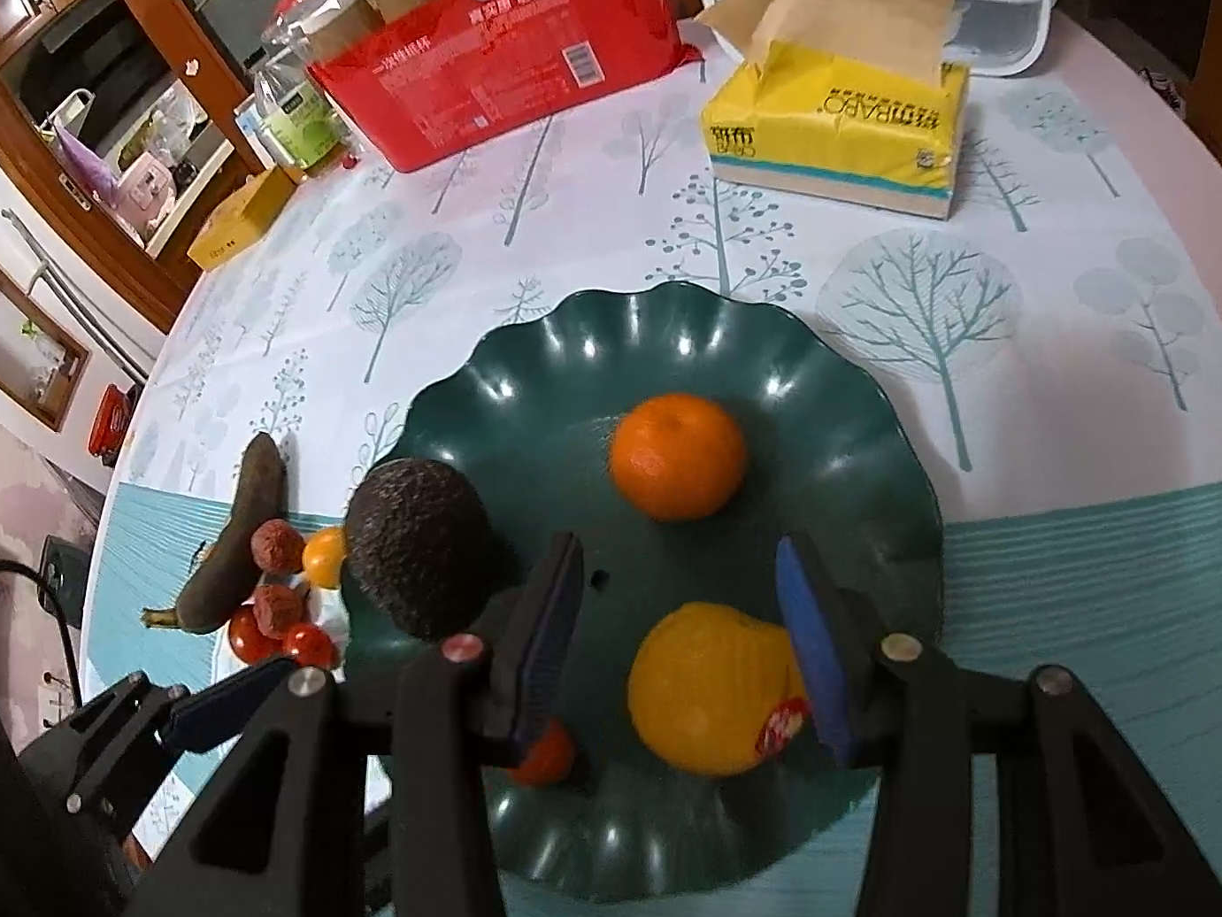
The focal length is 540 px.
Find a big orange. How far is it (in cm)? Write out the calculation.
Position in the image: (679, 450)
Opposite edges: (610, 457), (746, 457)
Apparent span = 746 - 610 = 136 px
True span ≈ 4.7 cm
Depth = focal length × true span / apparent span = 540 × 4.7 / 136 = 18.7 cm
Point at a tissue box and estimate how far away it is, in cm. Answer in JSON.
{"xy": [841, 103], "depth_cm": 22.3}
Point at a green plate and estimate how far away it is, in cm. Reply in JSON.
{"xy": [526, 419], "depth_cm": 23.7}
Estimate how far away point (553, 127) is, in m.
0.39
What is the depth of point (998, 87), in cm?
28.8
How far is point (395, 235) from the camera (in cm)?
37.4
